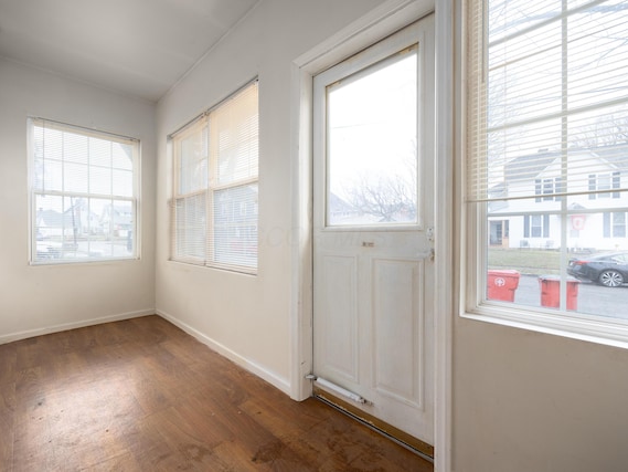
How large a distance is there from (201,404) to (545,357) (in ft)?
6.32

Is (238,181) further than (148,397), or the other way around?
(238,181)

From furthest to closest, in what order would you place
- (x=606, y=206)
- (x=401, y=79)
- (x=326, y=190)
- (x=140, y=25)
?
(x=140, y=25) > (x=326, y=190) > (x=401, y=79) > (x=606, y=206)

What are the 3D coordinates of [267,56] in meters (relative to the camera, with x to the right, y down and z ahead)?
(-0.34, -1.33, 2.21)

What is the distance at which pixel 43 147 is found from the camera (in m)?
3.28

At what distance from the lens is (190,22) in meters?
2.50

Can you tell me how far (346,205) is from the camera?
6.24 ft

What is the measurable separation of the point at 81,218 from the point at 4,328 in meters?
1.31

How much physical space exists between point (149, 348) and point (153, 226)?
1770mm

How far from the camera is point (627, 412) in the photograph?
899 millimetres

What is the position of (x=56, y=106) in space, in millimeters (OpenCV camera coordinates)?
(-2842, -1427, 3314)

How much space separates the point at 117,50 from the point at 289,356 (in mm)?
3234

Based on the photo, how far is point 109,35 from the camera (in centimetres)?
267

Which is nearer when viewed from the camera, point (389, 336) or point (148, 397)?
point (389, 336)

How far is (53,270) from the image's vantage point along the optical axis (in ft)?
11.0

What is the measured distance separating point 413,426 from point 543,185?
131 cm

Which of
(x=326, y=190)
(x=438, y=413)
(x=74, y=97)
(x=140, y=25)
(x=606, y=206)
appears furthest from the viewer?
(x=74, y=97)

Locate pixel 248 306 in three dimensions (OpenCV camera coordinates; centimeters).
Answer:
(-53, 58, 244)

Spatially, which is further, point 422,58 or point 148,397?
point 148,397

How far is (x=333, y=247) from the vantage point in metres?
1.93

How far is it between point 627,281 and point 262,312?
2008mm

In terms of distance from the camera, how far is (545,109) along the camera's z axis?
109 centimetres

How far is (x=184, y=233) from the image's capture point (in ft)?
11.4
